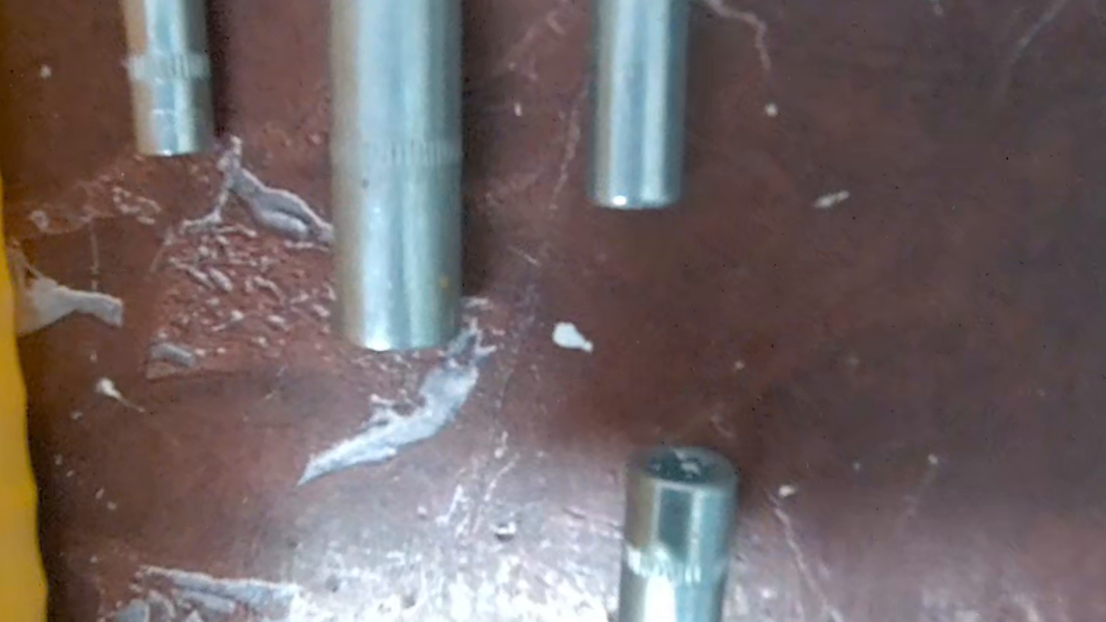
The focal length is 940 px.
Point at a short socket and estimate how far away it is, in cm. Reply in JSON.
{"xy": [676, 478], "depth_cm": 12.1}
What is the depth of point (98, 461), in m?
0.155
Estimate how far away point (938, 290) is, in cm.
11.9
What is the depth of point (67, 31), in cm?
14.2
